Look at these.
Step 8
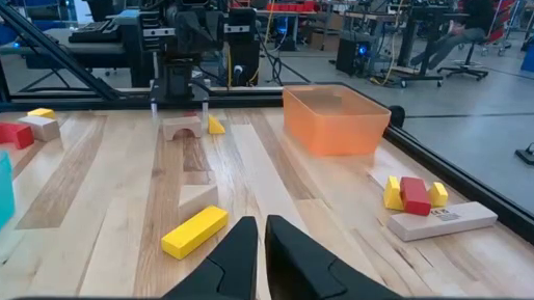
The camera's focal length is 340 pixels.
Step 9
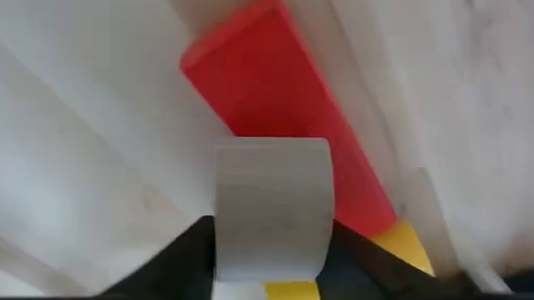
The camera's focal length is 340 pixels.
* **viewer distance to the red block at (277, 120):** 10.2 cm
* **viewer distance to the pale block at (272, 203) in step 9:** 8.7 cm
